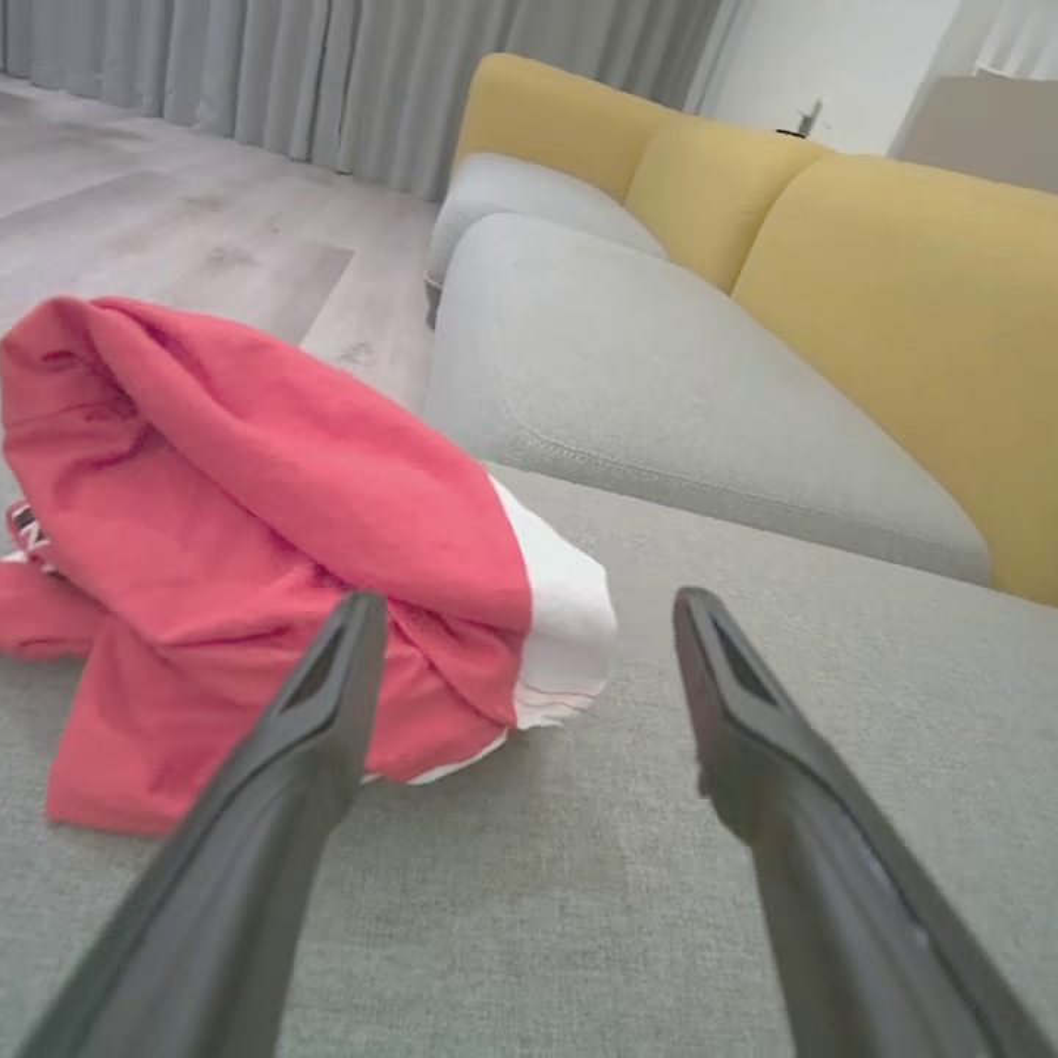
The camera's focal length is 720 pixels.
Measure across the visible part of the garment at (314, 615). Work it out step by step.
Actual size ≈ 18.0 cm
Endpoints: (10, 536), (601, 691)
Size in the image = √((601 - 10)² + (691 - 536)²) = 611 px
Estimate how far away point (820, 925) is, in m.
0.061
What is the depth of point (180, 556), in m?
0.186
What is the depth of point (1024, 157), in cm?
126.3
